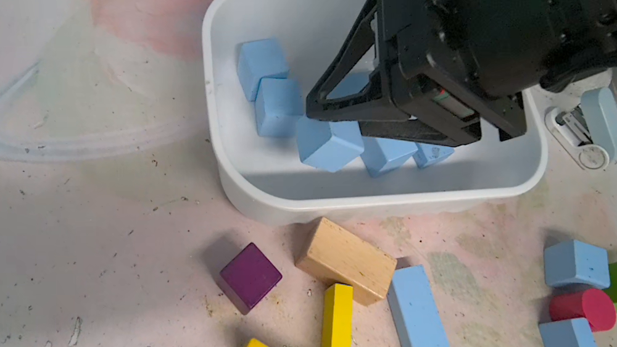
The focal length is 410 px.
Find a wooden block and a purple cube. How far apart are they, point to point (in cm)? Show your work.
Wooden block: pixel (344, 260), depth ≈ 27.7 cm
Purple cube: pixel (250, 275), depth ≈ 26.0 cm
Gap across the image ≈ 6.2 cm
Depth gap = 27.7 − 26.0 = 1.7 cm
Straight-line distance = √(gap across the image² + depth gap²) = √(6.2² + 1.7²) = 6.4 cm
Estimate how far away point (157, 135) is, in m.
0.310
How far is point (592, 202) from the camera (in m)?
0.382
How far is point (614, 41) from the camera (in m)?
0.140
